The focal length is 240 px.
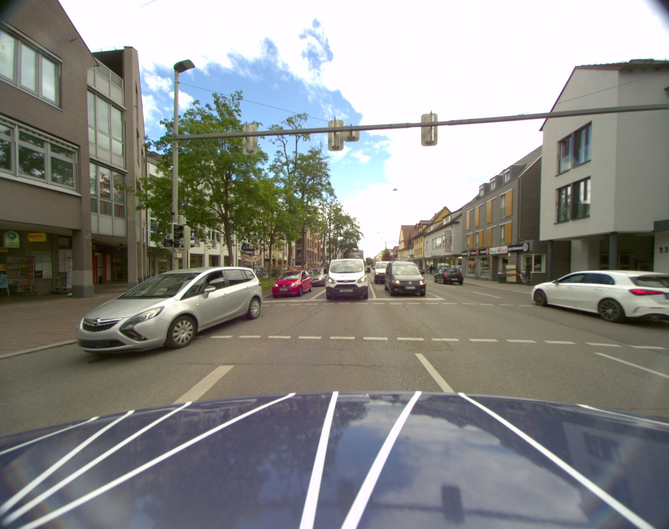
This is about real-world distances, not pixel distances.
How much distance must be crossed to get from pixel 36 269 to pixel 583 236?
1183 inches

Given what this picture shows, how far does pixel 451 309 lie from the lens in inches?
377

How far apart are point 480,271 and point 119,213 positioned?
105 ft

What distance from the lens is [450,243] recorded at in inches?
1426

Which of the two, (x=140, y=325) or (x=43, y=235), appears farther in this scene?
(x=43, y=235)

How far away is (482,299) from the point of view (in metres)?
12.5

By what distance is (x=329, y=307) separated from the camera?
395 inches

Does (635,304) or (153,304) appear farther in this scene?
(635,304)

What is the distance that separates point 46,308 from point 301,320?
35.9ft

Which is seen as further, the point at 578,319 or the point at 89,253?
the point at 89,253

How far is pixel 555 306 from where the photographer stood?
848 cm

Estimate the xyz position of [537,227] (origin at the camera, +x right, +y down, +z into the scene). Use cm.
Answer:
(1683, -305, 2025)

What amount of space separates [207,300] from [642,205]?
20.3 m

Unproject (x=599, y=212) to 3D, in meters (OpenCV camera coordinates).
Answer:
(14.65, -2.84, 13.47)

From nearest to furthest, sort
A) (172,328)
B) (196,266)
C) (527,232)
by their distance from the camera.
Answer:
1. (172,328)
2. (527,232)
3. (196,266)

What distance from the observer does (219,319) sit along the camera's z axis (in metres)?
5.99

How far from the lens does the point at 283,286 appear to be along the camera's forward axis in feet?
43.3

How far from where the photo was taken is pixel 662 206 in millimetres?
12365

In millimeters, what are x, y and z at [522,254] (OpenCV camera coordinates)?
(15589, -828, 20147)

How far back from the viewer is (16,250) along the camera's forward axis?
39.2ft

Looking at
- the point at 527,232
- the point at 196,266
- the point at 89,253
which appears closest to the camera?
the point at 89,253

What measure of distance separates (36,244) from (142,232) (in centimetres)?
646

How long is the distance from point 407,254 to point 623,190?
64.5 m
